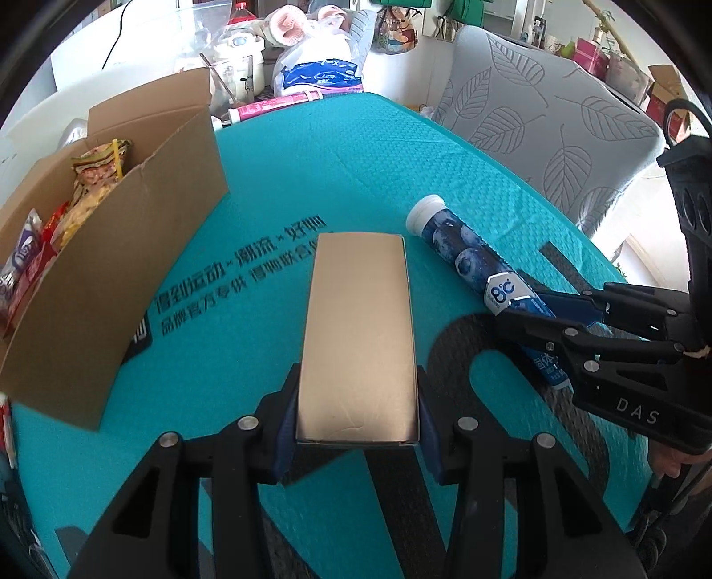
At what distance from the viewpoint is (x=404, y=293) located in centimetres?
11.5

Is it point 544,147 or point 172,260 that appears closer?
point 172,260

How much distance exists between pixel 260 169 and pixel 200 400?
0.213 m

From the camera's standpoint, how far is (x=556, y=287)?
0.174 m

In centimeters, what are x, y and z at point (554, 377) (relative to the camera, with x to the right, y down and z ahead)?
(11.6, 4.4, 12.3)

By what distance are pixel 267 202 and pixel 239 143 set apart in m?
0.134

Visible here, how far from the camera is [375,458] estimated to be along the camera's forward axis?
11.5 centimetres

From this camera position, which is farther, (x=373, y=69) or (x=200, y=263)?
(x=373, y=69)

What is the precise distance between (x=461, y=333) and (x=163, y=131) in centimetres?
29.4

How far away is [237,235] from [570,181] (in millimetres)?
486

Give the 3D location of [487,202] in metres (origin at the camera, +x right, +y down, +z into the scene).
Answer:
(0.123, -0.092, 0.221)

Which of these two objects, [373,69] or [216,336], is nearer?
[216,336]

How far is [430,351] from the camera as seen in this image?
14.6cm

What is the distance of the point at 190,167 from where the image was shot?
0.501 feet

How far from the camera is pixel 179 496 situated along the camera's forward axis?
46 mm

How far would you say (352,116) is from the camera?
0.987ft

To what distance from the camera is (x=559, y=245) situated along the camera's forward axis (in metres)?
0.197

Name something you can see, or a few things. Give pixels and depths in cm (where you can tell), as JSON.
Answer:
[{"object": "gold box", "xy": [360, 329], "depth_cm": 10.6}, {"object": "open cardboard carton", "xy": [111, 285]}]
